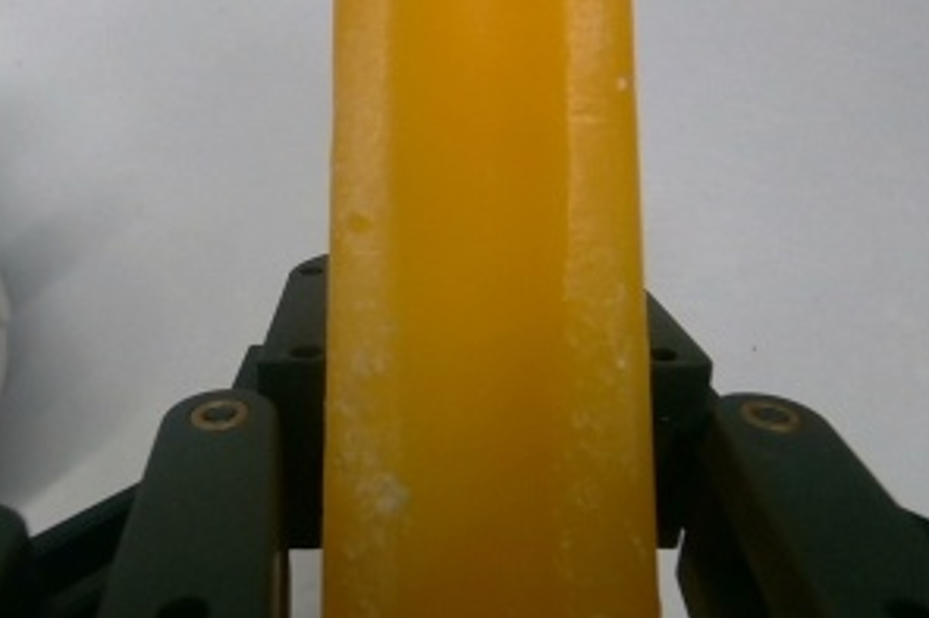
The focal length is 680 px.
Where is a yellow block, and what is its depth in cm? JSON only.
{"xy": [491, 603], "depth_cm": 6.9}
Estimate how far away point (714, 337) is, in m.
0.210
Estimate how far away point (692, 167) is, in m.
0.224
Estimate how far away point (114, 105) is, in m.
0.210
